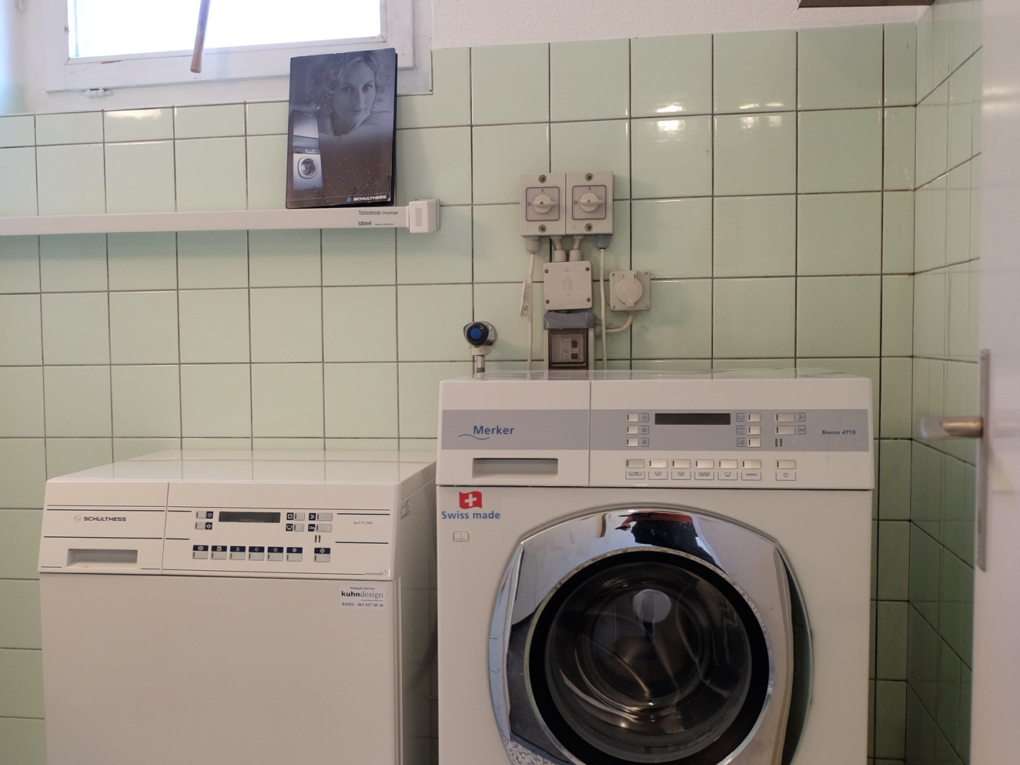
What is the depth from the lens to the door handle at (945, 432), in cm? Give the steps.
Opposite edges: (984, 349), (981, 570)
Actual span parallel to the image plane ≈ 18.4 cm
Span in the image = sqrt((984 - 981)^2 + (570 - 349)^2) = 221 px
Focal length ≈ 1310 px
Depth = focal length * actual span / span in the image = 1310 * 18.4 / 221 = 109.1 cm
